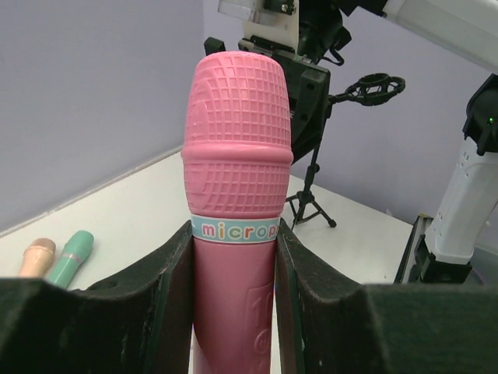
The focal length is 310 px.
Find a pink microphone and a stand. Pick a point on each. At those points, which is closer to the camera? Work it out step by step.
Pink microphone: pixel (236, 152), depth ≈ 10.5 cm
Stand: pixel (305, 196), depth ≈ 68.2 cm
Comparison: 10.5 < 68.2
Closer: pink microphone
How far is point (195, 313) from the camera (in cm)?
11.9
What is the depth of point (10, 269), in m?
0.56
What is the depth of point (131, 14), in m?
0.70
